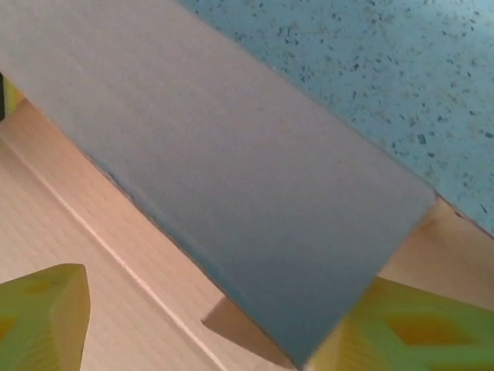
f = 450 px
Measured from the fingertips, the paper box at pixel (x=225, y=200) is 3.0 centimeters away.
